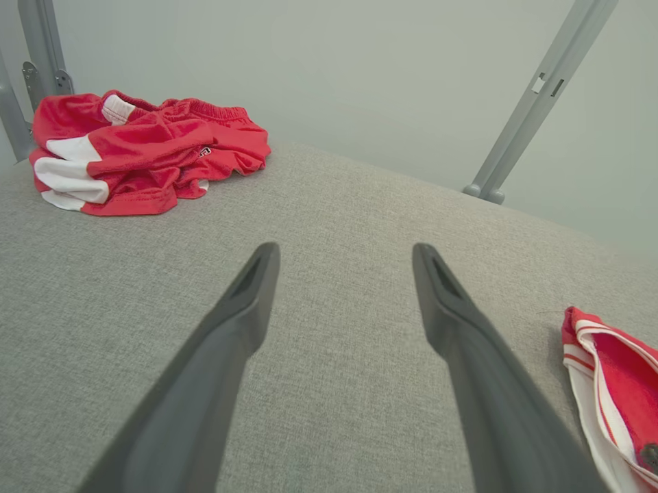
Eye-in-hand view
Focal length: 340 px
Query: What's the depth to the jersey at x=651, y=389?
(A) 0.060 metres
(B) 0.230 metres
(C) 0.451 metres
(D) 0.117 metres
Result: B
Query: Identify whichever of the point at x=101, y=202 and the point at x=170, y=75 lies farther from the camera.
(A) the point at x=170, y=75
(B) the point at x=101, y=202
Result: A
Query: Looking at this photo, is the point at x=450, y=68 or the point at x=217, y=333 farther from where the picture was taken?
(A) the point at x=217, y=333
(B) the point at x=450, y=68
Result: B
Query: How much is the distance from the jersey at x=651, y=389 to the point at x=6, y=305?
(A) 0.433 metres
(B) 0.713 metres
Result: A
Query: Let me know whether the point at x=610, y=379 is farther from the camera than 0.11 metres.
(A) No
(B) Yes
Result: B
